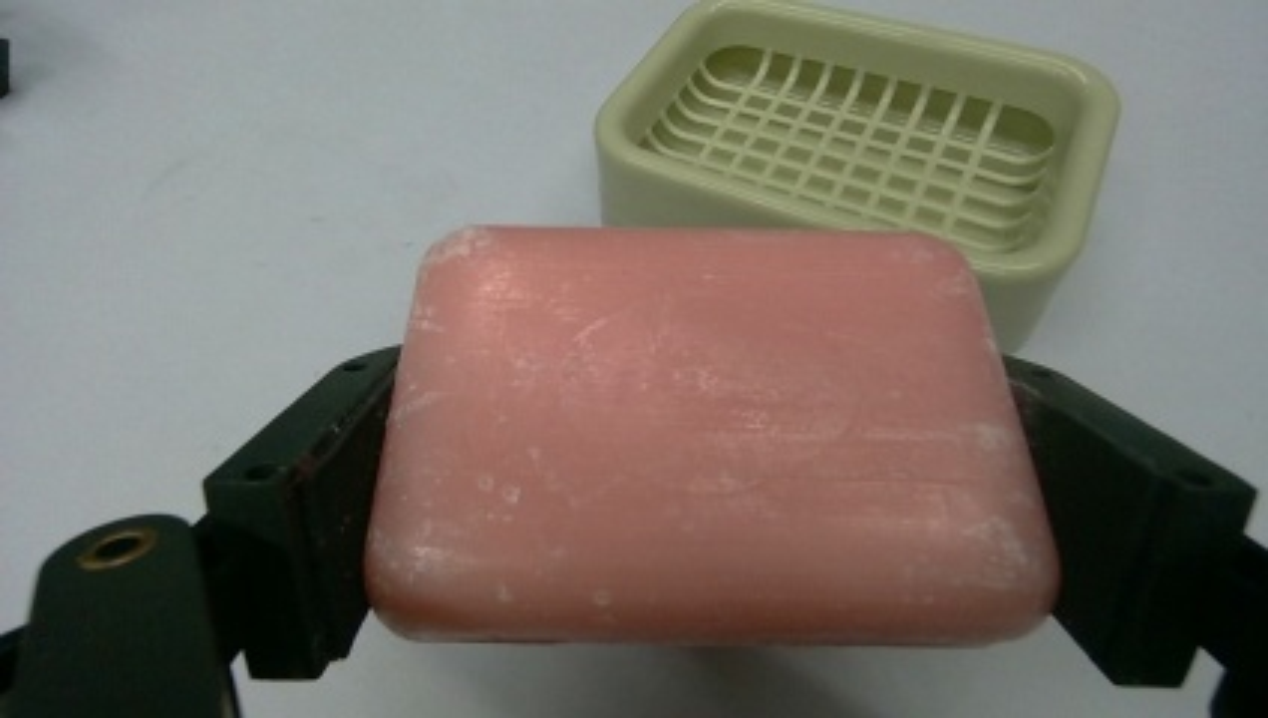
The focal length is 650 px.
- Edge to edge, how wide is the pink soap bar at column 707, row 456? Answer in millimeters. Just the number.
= 50
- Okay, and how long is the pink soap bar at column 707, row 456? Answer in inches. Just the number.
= 2.8
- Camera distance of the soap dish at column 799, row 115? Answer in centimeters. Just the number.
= 19.4
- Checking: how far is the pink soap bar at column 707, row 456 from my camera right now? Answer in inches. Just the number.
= 2.8
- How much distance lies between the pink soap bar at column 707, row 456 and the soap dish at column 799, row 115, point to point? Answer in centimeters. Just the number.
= 15.4
